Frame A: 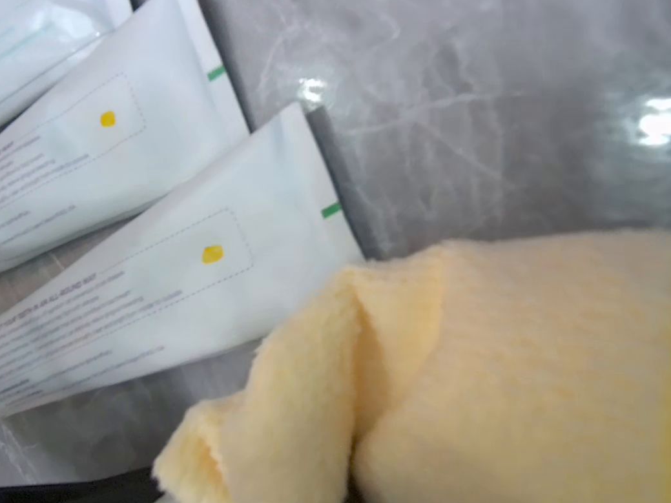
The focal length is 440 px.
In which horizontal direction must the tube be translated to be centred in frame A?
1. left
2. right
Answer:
2.
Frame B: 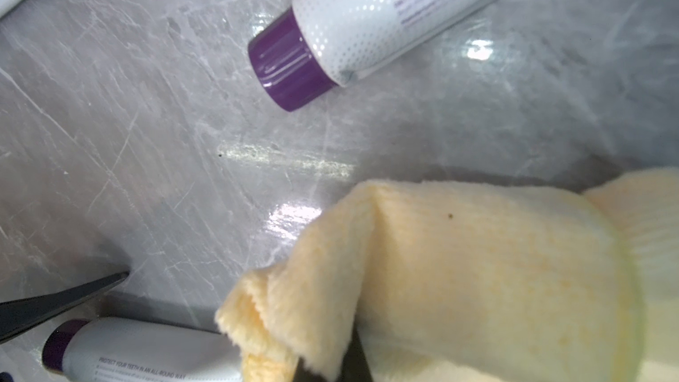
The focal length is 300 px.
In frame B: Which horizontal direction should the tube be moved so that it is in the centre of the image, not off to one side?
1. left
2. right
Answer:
2.
